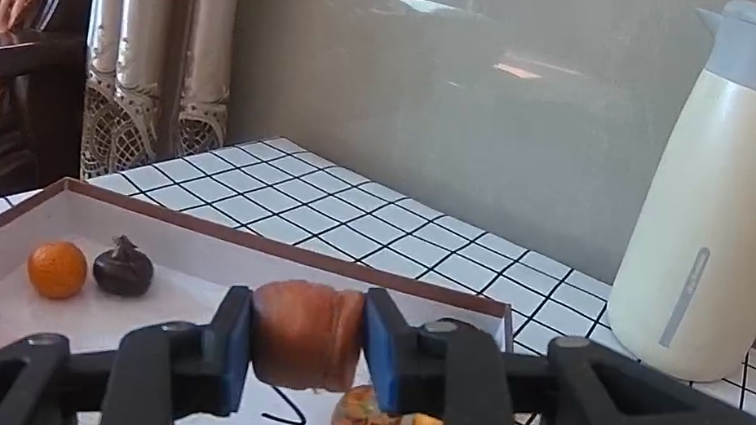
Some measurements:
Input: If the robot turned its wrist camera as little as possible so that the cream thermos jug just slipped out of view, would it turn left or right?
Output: Left.
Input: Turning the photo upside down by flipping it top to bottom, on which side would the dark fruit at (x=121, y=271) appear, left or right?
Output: Left.
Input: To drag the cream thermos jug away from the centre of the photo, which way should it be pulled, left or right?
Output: Right.
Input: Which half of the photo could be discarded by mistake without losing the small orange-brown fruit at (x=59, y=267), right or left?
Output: Right.
